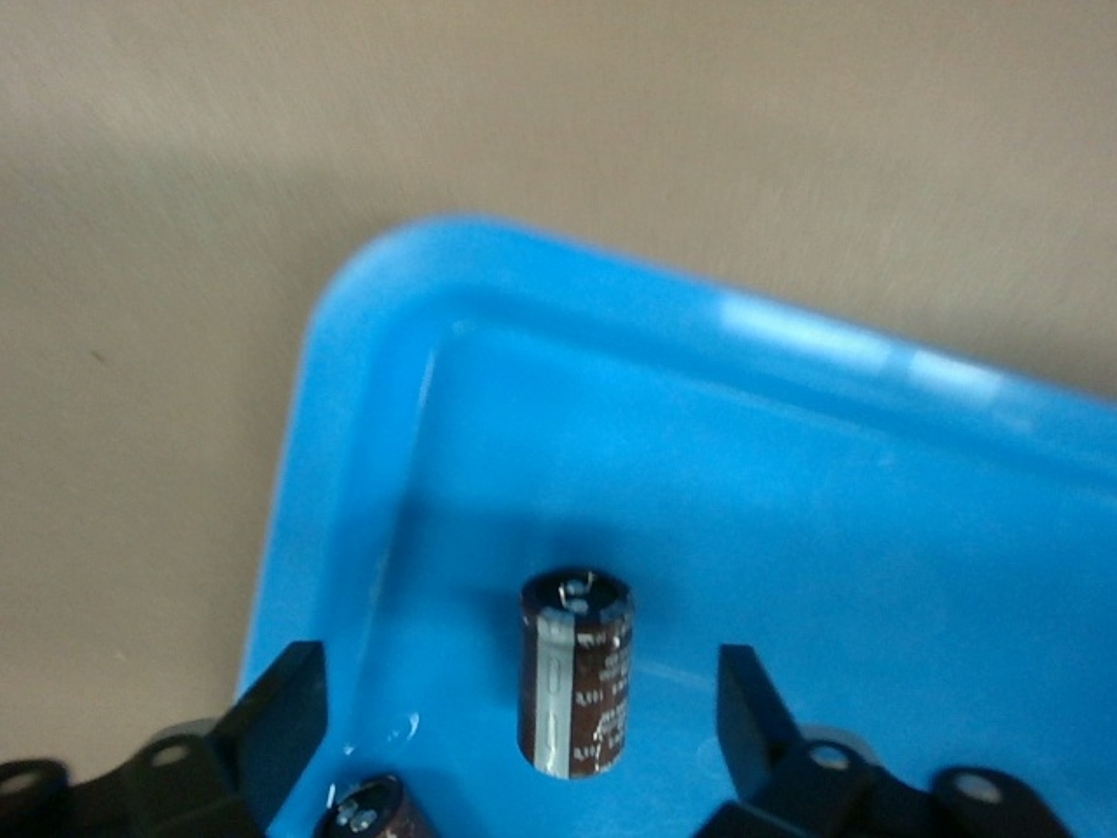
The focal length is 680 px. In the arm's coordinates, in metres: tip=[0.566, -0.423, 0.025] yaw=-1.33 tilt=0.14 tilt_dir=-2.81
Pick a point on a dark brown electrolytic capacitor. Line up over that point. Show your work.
Dark brown electrolytic capacitor: pixel (377, 810)
Where the gripper would land: (522, 666)
Error right in the image: about -0.043 m
Error up in the image: about -0.051 m
Image right, in the arm's axes = (cos(yaw), sin(yaw)) = (cos(-1.33), sin(-1.33)) = (0.238, -0.971)
Image up, in the arm's axes = (-sin(yaw), cos(yaw)) = (0.971, 0.238)
Move = error right * image right + error up * image up = -0.043 * (0.238, -0.971) + (-0.051) * (0.971, 0.238) = (-0.060, 0.030) m
Target = tip + move = (0.566, -0.423) + (-0.060, 0.030) = (0.506, -0.393) m
Distance to move = sqrt((-0.060)^2 + 0.030^2) = 0.067 m
Lined up before the move (within 0.02 m)? 0.067 >= 0.02, so no
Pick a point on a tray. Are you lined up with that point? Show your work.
Tray: pixel (863, 505)
Where the gripper would land: (522, 666)
Error right in the image: about 0.094 m
Error up in the image: about 0.032 m
Image right, in the arm's axes = (cos(yaw), sin(yaw)) = (cos(-1.33), sin(-1.33)) = (0.238, -0.971)
Image up, in the arm's axes = (-sin(yaw), cos(yaw)) = (0.971, 0.238)
Move = error right * image right + error up * image up = 0.094 * (0.238, -0.971) + 0.032 * (0.971, 0.238) = (0.053, -0.084) m
Target = tip + move = (0.566, -0.423) + (0.053, -0.084) = (0.619, -0.507) m
Distance to move = sqrt(0.053^2 + (-0.084)^2) = 0.099 m
Lined up (within 0.02 m)? 0.099 >= 0.02, so no
